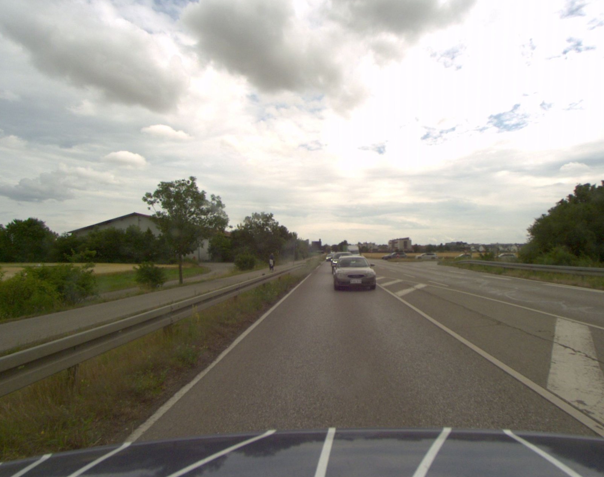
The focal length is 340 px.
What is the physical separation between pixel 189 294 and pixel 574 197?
42286mm

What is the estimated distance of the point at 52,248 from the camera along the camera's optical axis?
2401 inches

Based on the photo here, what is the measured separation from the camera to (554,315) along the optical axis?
7.66 meters

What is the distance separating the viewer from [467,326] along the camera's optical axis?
695 cm

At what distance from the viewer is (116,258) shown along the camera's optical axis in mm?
59812

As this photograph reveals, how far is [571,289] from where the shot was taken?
12.1m

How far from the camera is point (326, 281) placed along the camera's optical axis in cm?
1967

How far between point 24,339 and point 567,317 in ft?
40.3

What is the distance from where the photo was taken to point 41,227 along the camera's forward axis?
61.9m

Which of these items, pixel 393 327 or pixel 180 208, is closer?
pixel 393 327

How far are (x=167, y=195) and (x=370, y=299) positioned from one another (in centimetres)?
1499

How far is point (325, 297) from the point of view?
1263 cm

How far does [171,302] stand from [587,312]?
13.3 m

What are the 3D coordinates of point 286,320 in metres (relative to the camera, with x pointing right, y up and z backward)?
(-0.35, -2.08, -8.51)

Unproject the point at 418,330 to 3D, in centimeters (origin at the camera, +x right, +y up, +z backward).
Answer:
(248, -194, -689)

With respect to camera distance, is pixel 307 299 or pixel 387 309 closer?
pixel 387 309

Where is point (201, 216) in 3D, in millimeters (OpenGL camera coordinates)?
(-5926, 1281, -21394)

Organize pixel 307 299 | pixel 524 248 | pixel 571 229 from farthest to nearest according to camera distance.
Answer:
1. pixel 524 248
2. pixel 571 229
3. pixel 307 299

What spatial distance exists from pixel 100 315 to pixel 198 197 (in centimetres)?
1142

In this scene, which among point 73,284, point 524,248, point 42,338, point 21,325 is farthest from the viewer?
point 524,248

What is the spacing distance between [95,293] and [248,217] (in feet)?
140

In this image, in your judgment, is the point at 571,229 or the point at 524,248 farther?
the point at 524,248

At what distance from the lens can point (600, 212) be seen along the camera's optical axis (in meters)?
24.6
